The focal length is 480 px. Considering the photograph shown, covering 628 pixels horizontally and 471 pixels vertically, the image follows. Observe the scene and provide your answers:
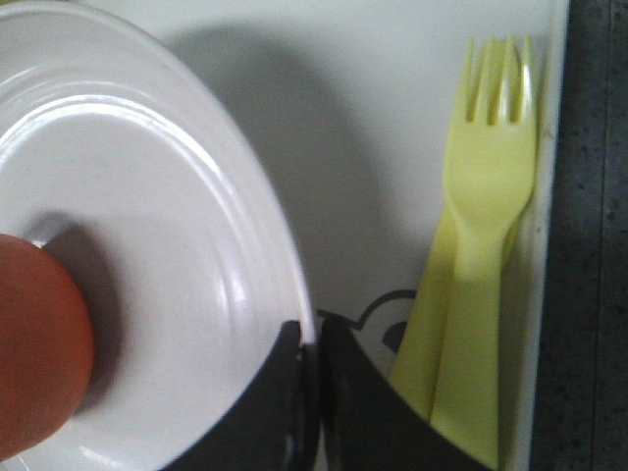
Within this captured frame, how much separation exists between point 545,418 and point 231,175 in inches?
4.38

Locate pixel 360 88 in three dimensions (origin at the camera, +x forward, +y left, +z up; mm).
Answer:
(173, -18, 48)

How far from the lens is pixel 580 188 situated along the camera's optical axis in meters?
0.143

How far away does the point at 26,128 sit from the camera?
15.8 centimetres

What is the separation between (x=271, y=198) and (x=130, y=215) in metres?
0.055

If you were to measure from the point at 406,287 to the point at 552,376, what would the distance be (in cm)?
4.8

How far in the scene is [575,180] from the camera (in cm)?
14.4

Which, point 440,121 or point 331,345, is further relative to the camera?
point 440,121

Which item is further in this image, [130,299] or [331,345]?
[130,299]

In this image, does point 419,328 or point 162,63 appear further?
point 419,328

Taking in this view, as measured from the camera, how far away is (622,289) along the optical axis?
0.135 m

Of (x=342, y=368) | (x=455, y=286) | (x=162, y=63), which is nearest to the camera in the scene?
(x=342, y=368)

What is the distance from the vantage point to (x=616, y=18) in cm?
14.5

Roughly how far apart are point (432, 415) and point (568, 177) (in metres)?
0.081

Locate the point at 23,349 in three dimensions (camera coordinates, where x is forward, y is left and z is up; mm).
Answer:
(127, 75, -33)

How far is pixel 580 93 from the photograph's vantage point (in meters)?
0.146

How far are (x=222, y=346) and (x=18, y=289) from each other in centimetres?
5.7

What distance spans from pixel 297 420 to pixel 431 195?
99 millimetres

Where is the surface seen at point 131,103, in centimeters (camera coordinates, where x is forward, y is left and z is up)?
(13.8, 5.1, 3.4)

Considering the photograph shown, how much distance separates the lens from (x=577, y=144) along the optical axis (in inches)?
5.70

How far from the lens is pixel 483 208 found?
0.141 meters

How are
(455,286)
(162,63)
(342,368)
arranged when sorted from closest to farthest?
(342,368), (162,63), (455,286)

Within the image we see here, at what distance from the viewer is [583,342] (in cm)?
13.7
